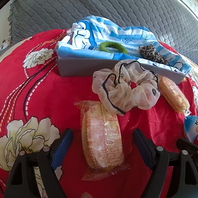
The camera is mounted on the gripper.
Q1. How far is the spot at pixel x=124, y=132 from where the picture was taken, in millimetres? A rough figure will do.
A1. Around 110 millimeters

Q2. How far is the blue cartoon cloth seen at x=105, y=35 from where the picture was taken, in millimetres? A rough figure will do.
A2. Around 280 millimeters

Q3. How far is the white scrunchie seen at x=125, y=88 from where the picture was taken, in millimetres? A rough figure will do.
A3. Around 100 millimeters

Q4. How far is the leopard scrunchie seen at x=151, y=53 from where the picture was taken, in millimetres? A rough figure will do.
A4. Around 178 millimeters

Q5. How far is the spot at pixel x=179, y=146 from where the picture was taken, in millimetres? A rough figure will do.
A5. Around 89 millimeters

